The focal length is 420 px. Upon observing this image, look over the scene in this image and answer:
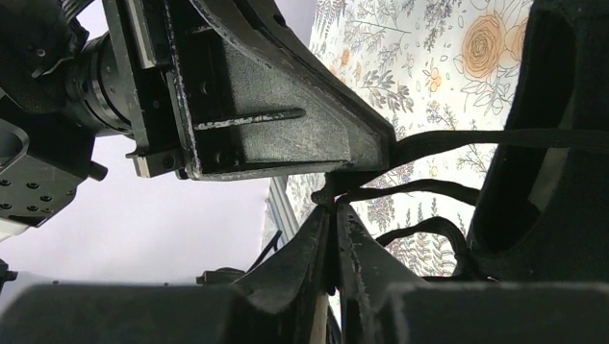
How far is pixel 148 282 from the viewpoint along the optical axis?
2.843 feet

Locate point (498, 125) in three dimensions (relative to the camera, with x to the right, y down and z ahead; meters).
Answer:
(0.115, -0.028, 0.237)

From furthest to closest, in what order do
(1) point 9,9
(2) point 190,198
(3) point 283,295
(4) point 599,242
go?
(2) point 190,198
(1) point 9,9
(4) point 599,242
(3) point 283,295

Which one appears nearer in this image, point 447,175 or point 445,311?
point 445,311

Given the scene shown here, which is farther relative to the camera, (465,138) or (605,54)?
(465,138)

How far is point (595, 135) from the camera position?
0.120 m

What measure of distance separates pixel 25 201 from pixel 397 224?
0.867 ft

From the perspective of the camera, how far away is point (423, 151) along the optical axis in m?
0.149

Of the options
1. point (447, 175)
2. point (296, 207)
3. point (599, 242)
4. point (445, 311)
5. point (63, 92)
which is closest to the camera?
point (445, 311)

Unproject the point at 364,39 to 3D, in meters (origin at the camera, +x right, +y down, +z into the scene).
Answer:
(0.062, -0.136, 0.419)

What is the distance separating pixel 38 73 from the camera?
0.214 metres

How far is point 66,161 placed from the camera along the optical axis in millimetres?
251

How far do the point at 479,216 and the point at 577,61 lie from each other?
69 millimetres

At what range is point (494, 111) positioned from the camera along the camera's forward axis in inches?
9.43

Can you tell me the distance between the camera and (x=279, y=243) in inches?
29.30

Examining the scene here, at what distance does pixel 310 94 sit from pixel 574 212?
0.101 meters

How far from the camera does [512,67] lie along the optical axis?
0.226 m

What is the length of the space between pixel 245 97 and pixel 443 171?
6.68 inches

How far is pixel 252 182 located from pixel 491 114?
0.620 meters

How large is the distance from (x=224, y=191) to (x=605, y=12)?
75.3 cm

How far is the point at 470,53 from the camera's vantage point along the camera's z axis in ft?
0.854

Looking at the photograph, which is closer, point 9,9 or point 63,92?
point 9,9

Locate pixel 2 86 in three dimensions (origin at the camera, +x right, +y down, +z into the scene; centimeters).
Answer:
(-14.5, -4.1, 21.0)
